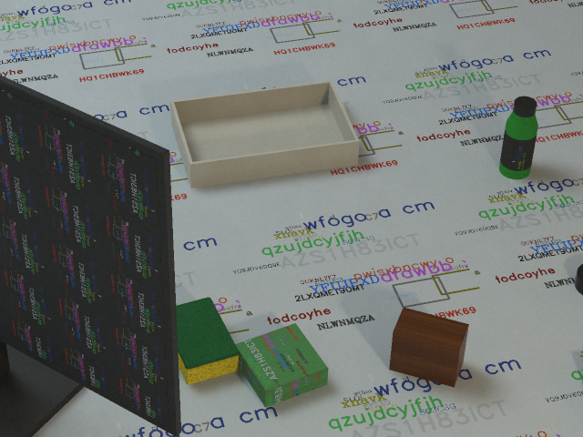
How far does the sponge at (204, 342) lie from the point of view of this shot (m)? 1.62
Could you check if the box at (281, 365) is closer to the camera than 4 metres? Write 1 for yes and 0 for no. 1
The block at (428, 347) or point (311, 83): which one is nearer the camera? block at (428, 347)
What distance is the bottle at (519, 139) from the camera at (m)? 1.87
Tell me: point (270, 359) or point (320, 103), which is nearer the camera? point (270, 359)
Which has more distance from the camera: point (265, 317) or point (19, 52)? point (19, 52)
